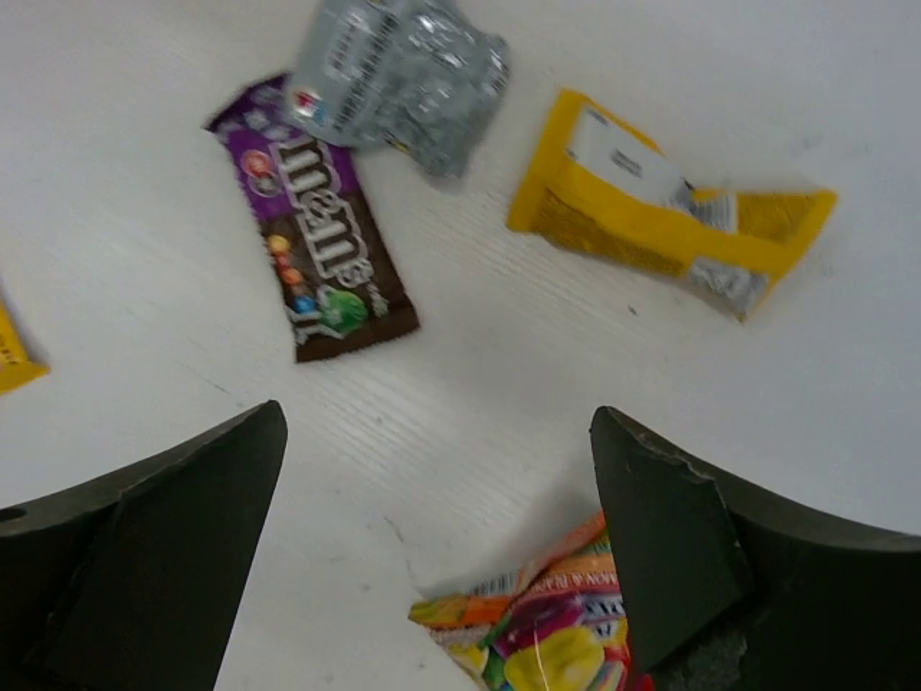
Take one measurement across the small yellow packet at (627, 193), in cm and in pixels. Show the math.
Real size ≈ 12.3 cm
Endpoints: (532, 155), (798, 261)
Size in pixels = √((798 − 532)² + (261 − 155)²) = 286 px
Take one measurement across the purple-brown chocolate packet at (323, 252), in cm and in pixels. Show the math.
Real size ≈ 12.8 cm
Endpoints: (259, 83), (361, 349)
Size in pixels = √((361 − 259)² + (349 − 83)²) = 285 px
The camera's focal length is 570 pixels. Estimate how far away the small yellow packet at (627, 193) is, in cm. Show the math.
Depth = focal length × real size / size in pixels = 570 × 12.3 / 286 = 24.5 cm
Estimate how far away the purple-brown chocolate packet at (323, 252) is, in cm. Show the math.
Depth = focal length × real size / size in pixels = 570 × 12.8 / 285 = 25.6 cm
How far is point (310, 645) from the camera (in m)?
0.298
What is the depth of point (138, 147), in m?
0.276
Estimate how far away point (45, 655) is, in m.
0.068
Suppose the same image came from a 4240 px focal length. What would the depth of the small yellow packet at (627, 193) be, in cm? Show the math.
Depth = focal length × real size / size in pixels = 4240 × 12.3 / 286 = 182.3 cm
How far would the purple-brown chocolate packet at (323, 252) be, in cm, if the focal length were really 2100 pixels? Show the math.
Depth = focal length × real size / size in pixels = 2100 × 12.8 / 285 = 94.3 cm
